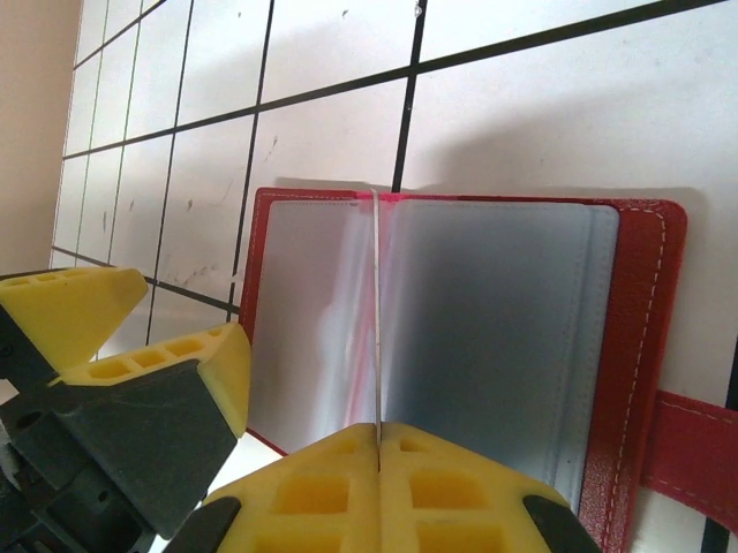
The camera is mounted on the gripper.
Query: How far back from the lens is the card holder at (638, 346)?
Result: 0.100 m
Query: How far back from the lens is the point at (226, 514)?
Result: 0.060 m
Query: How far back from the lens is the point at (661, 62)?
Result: 0.104 m
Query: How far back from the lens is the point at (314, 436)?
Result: 0.173 m
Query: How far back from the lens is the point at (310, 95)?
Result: 0.196 m
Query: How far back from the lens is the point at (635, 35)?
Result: 0.108 m
